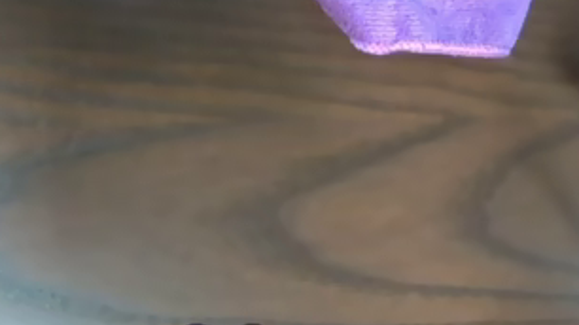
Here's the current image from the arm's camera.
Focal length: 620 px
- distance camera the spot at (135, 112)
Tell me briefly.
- 0.212 m from the camera.
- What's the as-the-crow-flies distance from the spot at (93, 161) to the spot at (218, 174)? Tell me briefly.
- That's roughly 0.046 m.
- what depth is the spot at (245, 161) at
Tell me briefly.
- Somewhere near 0.230 m.
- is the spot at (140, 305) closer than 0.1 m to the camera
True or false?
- false
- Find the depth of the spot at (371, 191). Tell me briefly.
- I'd say 0.254 m.
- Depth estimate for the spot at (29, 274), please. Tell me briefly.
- I'd say 0.200 m.
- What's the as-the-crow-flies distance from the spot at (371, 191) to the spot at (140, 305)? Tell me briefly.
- About 0.101 m apart.
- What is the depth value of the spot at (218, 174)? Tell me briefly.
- 0.226 m or so.
